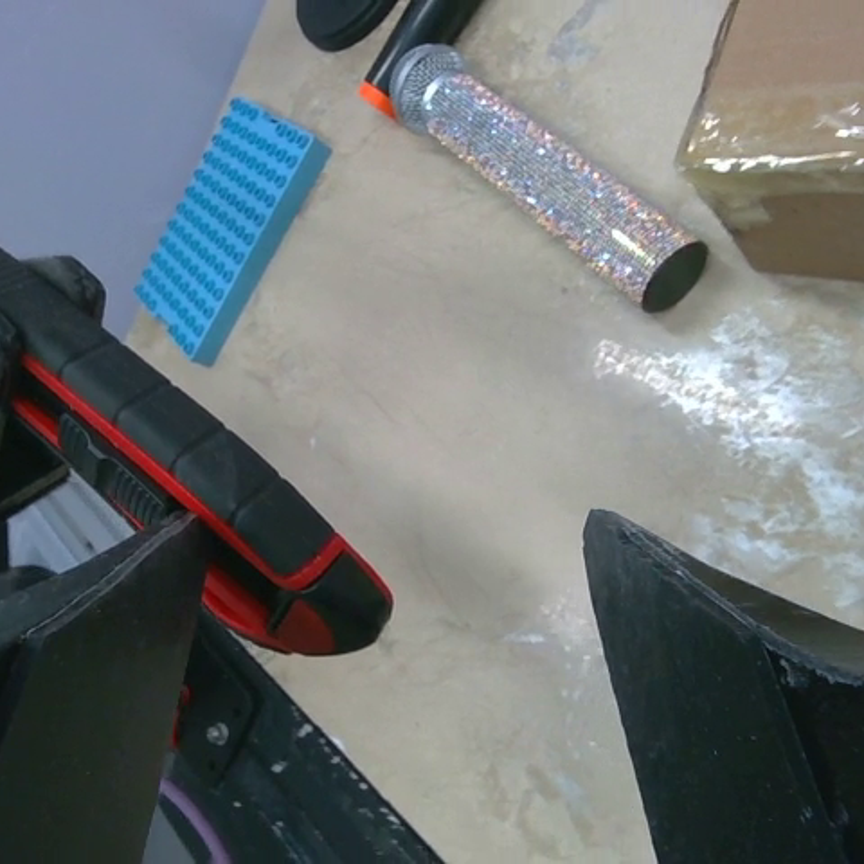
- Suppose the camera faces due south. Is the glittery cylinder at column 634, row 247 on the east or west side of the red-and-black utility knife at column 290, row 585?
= west
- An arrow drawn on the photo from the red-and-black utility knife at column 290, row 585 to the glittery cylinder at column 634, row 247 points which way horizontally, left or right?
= right
